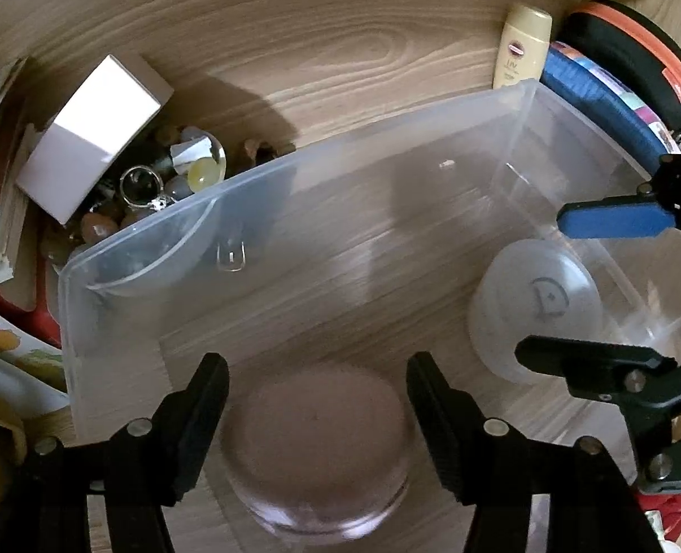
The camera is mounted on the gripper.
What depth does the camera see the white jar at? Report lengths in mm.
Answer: 131 mm
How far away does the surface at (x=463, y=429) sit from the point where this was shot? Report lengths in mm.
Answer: 76 mm
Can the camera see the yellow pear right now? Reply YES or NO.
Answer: NO
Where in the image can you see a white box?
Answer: (x=94, y=155)
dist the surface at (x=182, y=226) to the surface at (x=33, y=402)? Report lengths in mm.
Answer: 140 mm
